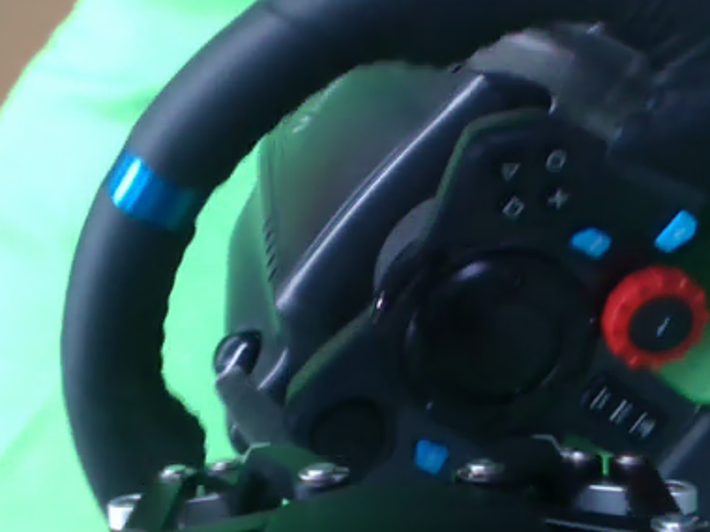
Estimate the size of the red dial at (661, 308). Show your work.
Real size ≈ 3.6 cm
Edge pixels: (615, 355), (691, 279)
Apparent size = √((691 − 615)² + (355 − 279)²) = 107 px
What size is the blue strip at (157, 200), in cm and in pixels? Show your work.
Real size ≈ 2.5 cm
Edge pixels: (110, 173), (191, 220)
Apparent size = √((191 − 110)² + (220 − 173)²) = 94 px
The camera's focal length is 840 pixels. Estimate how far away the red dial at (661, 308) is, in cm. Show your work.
Distance from the camera = focal length × real size / apparent size = 840 × 3.6 / 107 = 28.3 cm
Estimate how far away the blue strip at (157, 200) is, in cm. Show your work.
Distance from the camera = focal length × real size / apparent size = 840 × 2.5 / 94 = 22.3 cm
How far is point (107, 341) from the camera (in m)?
0.239
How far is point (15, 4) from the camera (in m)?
1.612
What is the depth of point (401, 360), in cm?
28.5
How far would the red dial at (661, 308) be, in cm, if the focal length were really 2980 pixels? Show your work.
Distance from the camera = focal length × real size / apparent size = 2980 × 3.6 / 107 = 100.3 cm
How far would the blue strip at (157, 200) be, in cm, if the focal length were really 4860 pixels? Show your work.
Distance from the camera = focal length × real size / apparent size = 4860 × 2.5 / 94 = 129.3 cm
